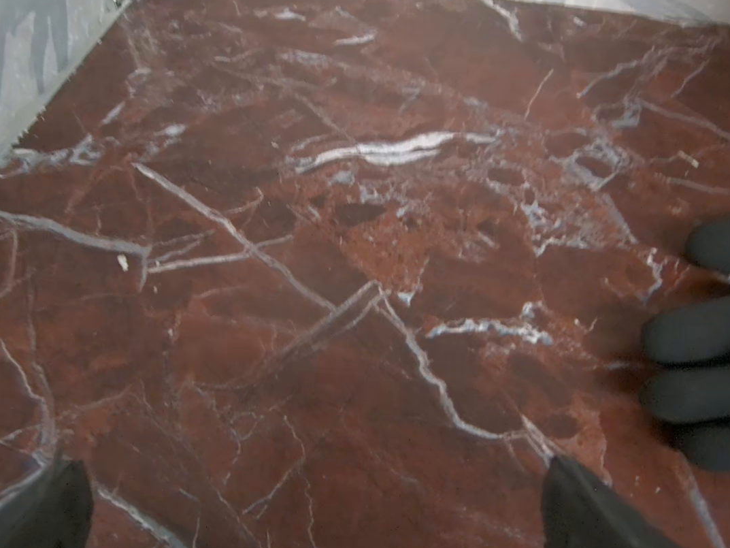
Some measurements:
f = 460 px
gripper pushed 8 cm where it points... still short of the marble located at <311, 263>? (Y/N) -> Y
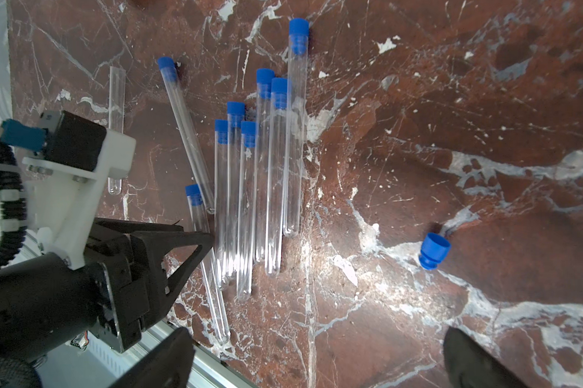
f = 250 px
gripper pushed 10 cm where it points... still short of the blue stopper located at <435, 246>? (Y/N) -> N
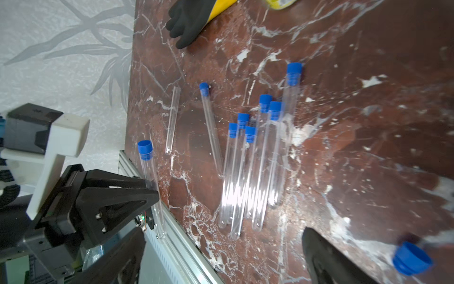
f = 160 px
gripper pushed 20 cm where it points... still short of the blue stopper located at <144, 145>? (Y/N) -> N
